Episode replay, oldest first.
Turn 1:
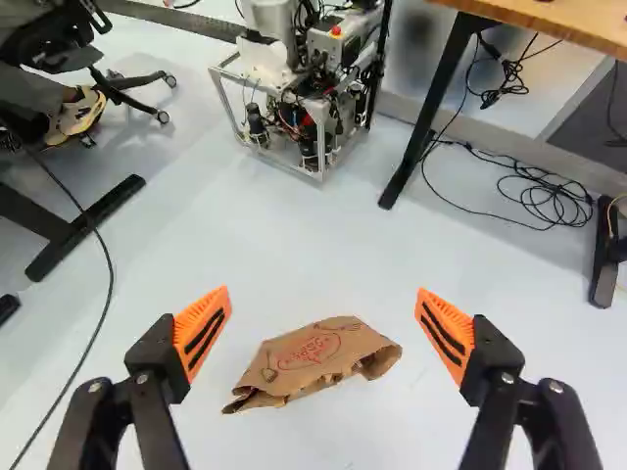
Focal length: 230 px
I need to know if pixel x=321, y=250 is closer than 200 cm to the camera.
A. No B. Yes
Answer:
B
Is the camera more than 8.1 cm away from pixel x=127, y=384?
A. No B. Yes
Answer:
B
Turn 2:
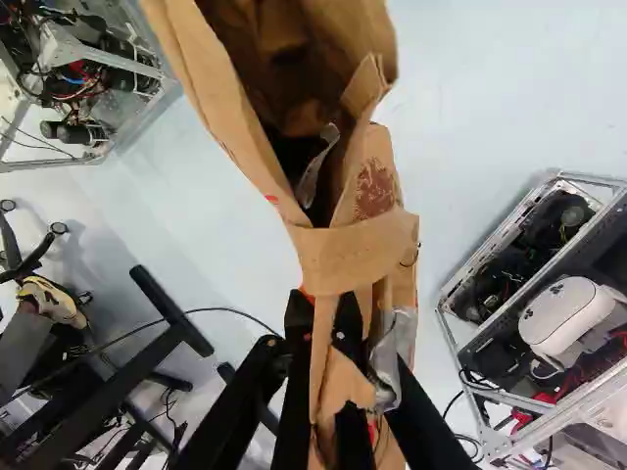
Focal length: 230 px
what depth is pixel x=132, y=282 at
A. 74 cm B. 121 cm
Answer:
B
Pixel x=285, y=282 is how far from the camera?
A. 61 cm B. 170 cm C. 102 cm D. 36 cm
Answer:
C
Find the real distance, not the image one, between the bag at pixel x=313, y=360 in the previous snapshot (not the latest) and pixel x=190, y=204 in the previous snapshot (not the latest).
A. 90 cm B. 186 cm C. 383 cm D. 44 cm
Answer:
A
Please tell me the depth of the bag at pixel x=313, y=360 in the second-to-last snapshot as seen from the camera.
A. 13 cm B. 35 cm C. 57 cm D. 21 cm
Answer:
C
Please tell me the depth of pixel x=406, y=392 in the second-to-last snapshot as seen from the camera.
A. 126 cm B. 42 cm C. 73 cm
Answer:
C
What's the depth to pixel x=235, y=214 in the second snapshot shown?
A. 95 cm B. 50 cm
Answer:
A
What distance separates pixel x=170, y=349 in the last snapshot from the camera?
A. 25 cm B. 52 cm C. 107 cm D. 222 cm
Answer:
C
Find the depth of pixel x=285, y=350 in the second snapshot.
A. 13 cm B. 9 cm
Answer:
A
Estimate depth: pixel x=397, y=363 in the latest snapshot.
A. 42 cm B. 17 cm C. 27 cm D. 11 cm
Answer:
D
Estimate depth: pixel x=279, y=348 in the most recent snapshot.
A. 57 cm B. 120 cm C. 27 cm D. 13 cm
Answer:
D
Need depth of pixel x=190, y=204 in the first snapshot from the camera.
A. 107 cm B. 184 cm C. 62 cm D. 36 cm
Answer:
A
